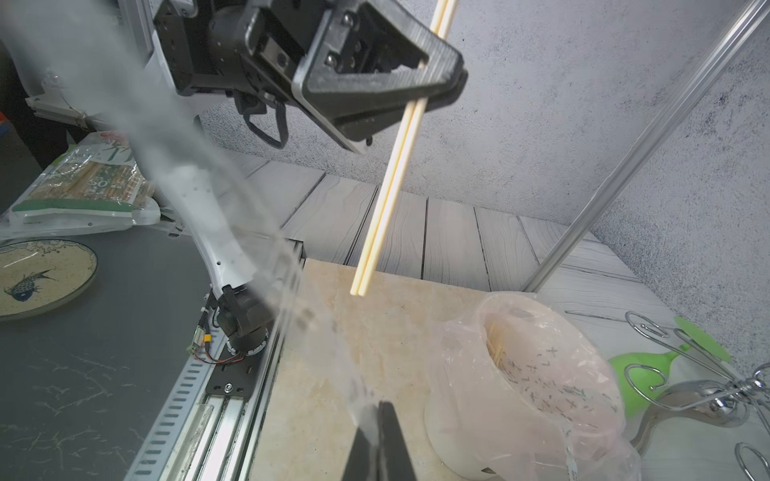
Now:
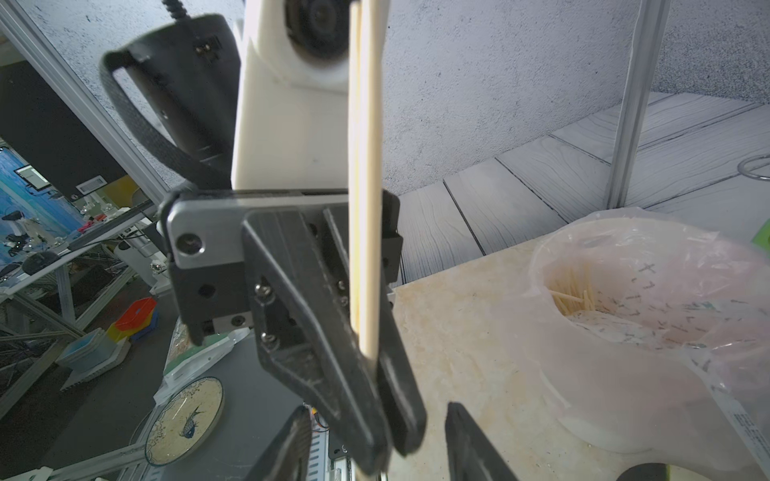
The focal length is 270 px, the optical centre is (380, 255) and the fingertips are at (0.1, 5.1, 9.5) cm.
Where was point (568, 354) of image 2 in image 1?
[479, 388]
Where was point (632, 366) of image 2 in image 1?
[520, 415]
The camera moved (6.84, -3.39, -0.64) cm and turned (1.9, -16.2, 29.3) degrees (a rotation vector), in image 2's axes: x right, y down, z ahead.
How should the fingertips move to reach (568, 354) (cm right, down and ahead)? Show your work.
Same point in image 1: (479, 388)
Lens distortion: small, but non-square pixels can throw off triangulation
Depth by eye ≈ 26.9 cm
Right of the camera ≈ 18.7 cm
Down from the camera ≈ 9.2 cm
From the fingertips = (right, down, depth) - fingertips = (18.7, 9.2, 26.9) - (0.1, 5.1, 9.5) = (18.6, 4.1, 17.4) cm
If I closed now, would that point be between the fingertips? no
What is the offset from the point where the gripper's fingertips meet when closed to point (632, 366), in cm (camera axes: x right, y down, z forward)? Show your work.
Same point in image 1: (520, 415)
Lens distortion: small, but non-square pixels can throw off triangulation
Depth by eye ≈ 23.3 cm
Right of the camera ≈ 21.8 cm
Down from the camera ≈ 8.9 cm
From the fingertips = (right, down, depth) - fingertips = (21.8, 8.9, 23.3) - (0.1, 5.1, 9.5) = (21.7, 3.8, 13.8) cm
If I closed now, would that point be between the fingertips? no
